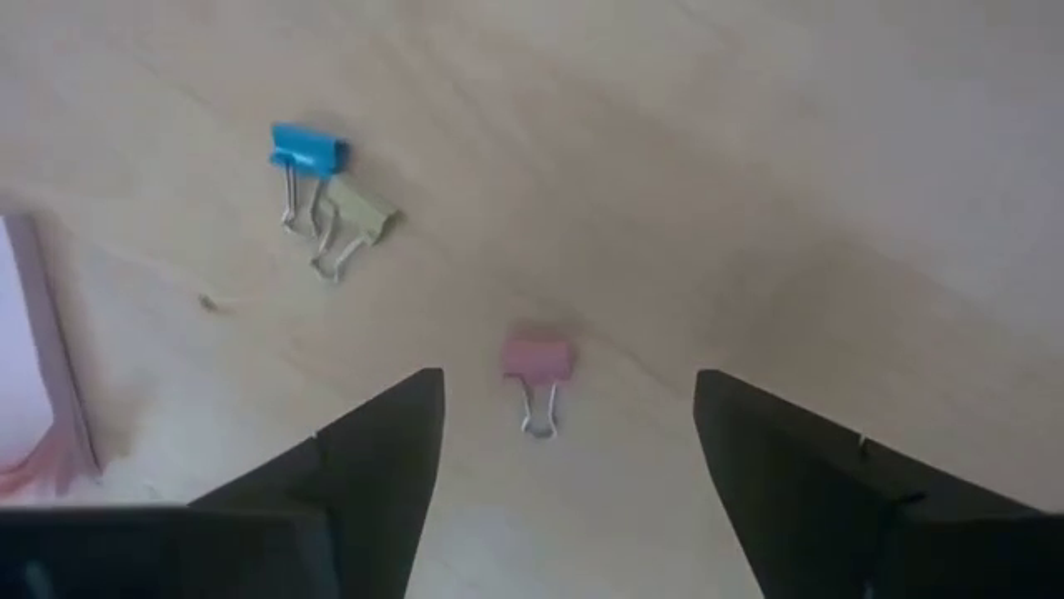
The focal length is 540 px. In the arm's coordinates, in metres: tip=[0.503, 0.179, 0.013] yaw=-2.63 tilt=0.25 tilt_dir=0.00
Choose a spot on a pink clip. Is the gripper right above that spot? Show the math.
Pink clip: at (536, 361)
Going straight down, the gripper lands at: (589, 367)
Offset right in the picture ~ -0.013 m
Offset up in the picture ~ 0.000 m
Picture right, in the arm's axes = (cos(yaw), sin(yaw)) = (cos(-2.63), sin(-2.63)) = (-0.872, -0.490)
Picture up, in the arm's axes = (-sin(yaw), cos(yaw)) = (0.490, -0.872)
Move = offset right * picture right + offset up * picture up = -0.013 * (-0.872, -0.490) + 0.000 * (0.490, -0.872) = (0.011, 0.006) m
New position = tip + move = (0.503, 0.179) + (0.011, 0.006) = (0.514, 0.185) m
Length of the move = sqrt(0.011**2 + 0.006**2) = 0.013 m
Lined up (within 0.02 m)? 0.013 < 0.02, so yes
